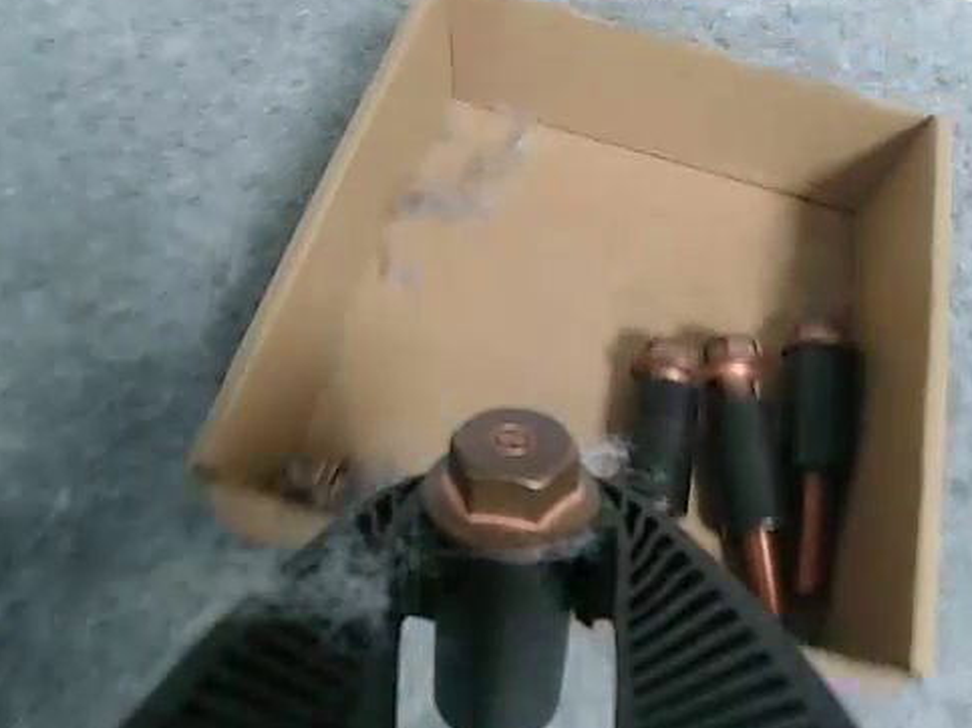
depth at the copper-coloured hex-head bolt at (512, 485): 106 mm.
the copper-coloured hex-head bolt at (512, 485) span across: 19 mm.
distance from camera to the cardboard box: 294 mm.
